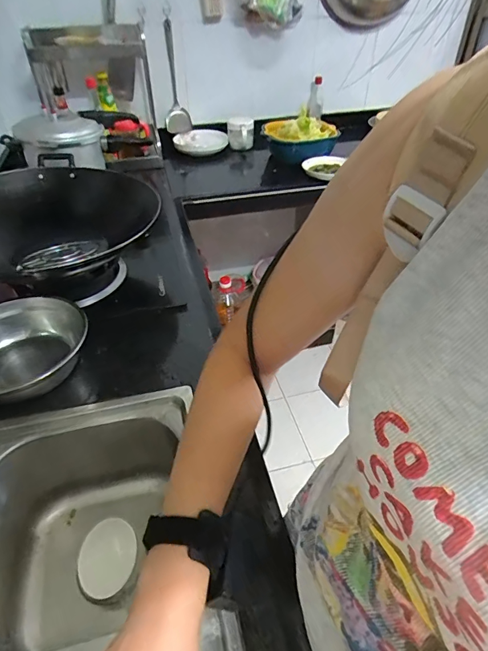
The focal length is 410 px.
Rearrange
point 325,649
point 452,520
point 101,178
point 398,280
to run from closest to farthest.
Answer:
point 452,520, point 398,280, point 325,649, point 101,178

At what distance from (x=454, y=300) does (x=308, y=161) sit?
121.0cm

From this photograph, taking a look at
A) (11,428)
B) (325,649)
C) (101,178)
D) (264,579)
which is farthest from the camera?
(101,178)

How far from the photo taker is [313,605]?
1.206 ft

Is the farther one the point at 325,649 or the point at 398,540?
the point at 325,649

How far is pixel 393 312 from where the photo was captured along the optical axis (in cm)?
24.4

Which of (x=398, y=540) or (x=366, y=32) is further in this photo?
(x=366, y=32)

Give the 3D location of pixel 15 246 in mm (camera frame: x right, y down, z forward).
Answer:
(-527, -182, 945)

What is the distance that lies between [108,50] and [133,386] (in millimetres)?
956

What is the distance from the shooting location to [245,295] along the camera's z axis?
5.626 ft

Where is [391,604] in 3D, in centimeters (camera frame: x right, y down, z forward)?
(10.1, 19.1, 28.0)

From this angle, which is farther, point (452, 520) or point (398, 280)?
point (398, 280)

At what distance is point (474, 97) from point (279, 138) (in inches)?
51.13

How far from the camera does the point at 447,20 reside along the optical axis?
4.688 feet

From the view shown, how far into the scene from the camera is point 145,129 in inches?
51.02

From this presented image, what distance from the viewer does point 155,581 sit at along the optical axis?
293 millimetres

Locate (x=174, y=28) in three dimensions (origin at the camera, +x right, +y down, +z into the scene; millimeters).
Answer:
(-215, -925, 1277)

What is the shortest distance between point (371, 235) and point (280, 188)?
3.560ft

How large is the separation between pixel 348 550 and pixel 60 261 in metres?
0.709

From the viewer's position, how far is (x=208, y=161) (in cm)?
150.8

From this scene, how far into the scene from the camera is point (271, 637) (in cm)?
43.1

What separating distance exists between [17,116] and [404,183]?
1404 millimetres

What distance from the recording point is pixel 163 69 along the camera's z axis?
4.279 ft
